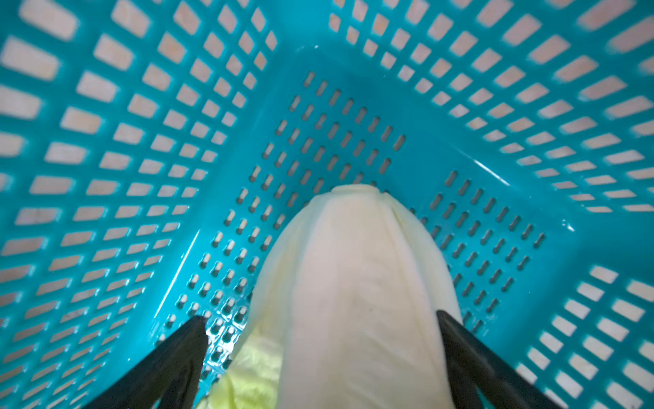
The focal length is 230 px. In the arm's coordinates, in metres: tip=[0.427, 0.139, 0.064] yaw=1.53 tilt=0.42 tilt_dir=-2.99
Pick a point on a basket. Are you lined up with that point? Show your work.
Basket: at (185, 115)
Going straight down, the gripper lands at: (321, 276)
Error right in the image ≈ -0.053 m
Error up in the image ≈ 0.081 m
Image right, in the arm's axes = (cos(yaw), sin(yaw)) = (cos(1.53), sin(1.53)) = (0.041, 0.999)
Image up, in the arm's axes = (-sin(yaw), cos(yaw)) = (-0.999, 0.041)
Move = error right × image right + error up × image up = -0.053 × (0.041, 0.999) + 0.081 × (-0.999, 0.041) = (-0.083, -0.050) m
Goal = tip + move = (0.427, 0.139) + (-0.083, -0.050) = (0.344, 0.089) m
Length of the move = √((-0.083)² + (-0.050)²) = 0.097 m
Lined up (within 0.02 m)? 0.097 ≥ 0.02, so no
